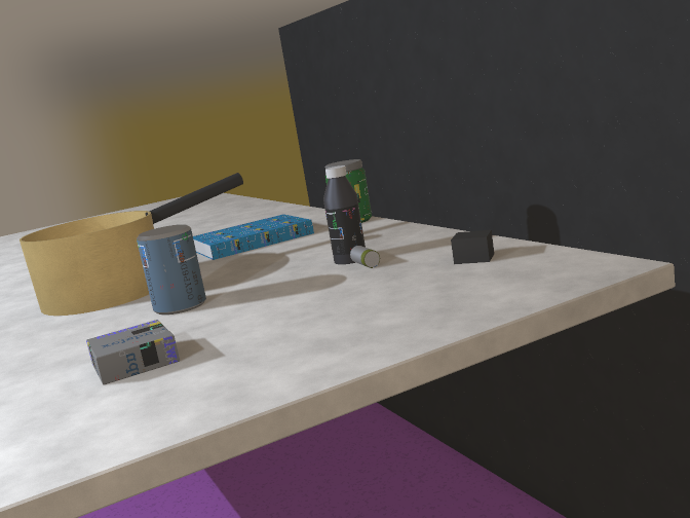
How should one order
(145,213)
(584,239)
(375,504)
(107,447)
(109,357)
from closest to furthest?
(107,447) → (109,357) → (145,213) → (584,239) → (375,504)

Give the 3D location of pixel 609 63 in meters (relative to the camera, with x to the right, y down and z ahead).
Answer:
(0.466, -0.345, 1.283)

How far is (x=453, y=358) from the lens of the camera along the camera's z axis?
706 mm

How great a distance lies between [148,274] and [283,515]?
1166mm

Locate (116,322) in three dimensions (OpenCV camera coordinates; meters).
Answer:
(-0.312, 0.086, 0.983)

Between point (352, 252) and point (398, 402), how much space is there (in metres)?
1.380

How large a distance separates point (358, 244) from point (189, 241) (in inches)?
10.11

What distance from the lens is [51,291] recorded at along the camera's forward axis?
1062 mm

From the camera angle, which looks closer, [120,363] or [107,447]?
[107,447]

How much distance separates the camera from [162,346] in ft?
2.534

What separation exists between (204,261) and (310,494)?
979 millimetres

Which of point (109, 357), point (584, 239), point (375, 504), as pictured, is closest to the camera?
point (109, 357)

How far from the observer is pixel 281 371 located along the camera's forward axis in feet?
2.315

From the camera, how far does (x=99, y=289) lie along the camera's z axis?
1.057 meters

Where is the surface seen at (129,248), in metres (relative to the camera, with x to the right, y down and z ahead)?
(-0.321, -0.016, 1.077)

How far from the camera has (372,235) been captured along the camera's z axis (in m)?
1.259

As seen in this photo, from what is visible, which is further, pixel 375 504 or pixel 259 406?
pixel 375 504

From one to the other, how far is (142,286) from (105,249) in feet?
0.272

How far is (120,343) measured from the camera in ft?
2.547

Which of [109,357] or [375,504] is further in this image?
[375,504]

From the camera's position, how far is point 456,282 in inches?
35.58

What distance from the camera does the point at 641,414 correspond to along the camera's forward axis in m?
1.428

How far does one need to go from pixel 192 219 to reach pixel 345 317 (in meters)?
1.061
